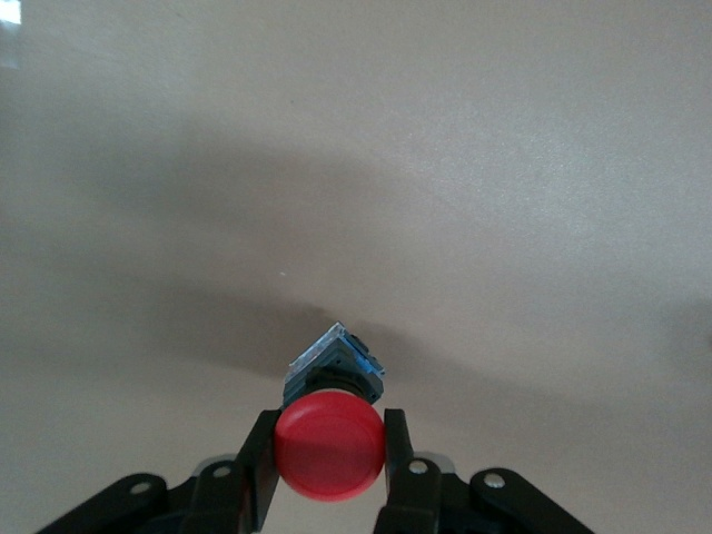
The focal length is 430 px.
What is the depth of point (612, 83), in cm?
20.4
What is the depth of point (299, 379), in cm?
18.9
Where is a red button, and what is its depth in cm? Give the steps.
Pixel: (329, 439)
Edge pixels: (329, 391), (329, 501)
Size in pixels = 501 - 391 = 110 px
Real size ≈ 3.8 cm
Distance from the camera = focal length * real size / size in pixels = 430 * 3.8 / 110 = 14.9 cm
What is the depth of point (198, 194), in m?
0.217
